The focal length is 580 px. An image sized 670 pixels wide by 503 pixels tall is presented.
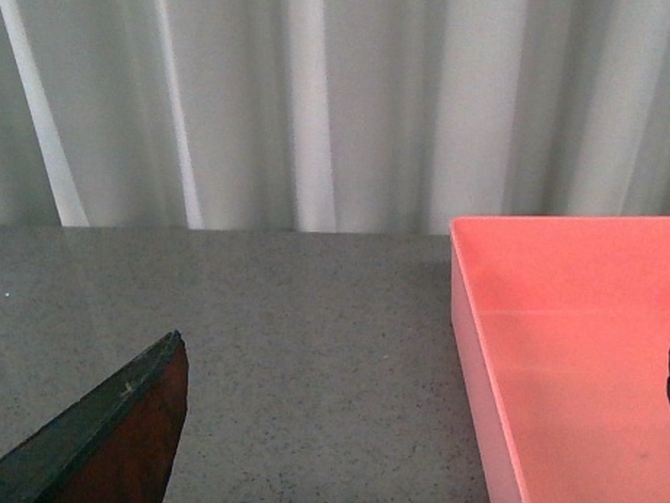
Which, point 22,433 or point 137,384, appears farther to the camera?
point 22,433

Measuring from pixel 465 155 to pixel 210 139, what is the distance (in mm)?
293

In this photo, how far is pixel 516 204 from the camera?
0.710 metres

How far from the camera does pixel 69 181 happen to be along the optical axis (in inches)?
27.84

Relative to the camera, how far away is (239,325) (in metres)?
0.576

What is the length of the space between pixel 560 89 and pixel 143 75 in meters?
0.480

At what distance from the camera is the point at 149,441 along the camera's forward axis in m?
0.088

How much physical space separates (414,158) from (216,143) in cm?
23.4

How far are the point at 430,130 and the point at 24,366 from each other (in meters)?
0.473

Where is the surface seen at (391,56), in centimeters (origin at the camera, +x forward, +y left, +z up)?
(61.2, -6.1, 21.0)

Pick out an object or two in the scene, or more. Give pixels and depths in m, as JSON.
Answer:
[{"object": "bin", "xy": [602, 375], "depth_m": 0.492}]

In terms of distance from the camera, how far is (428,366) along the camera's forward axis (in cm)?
51.3

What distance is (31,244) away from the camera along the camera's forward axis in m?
0.721

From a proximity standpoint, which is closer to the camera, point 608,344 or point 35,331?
point 608,344

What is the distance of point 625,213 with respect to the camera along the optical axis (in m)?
0.664

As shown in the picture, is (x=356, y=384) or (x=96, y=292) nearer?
(x=356, y=384)

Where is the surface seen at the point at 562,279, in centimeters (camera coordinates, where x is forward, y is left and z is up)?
(55.4, -22.2, -2.7)

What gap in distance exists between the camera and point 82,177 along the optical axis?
708mm
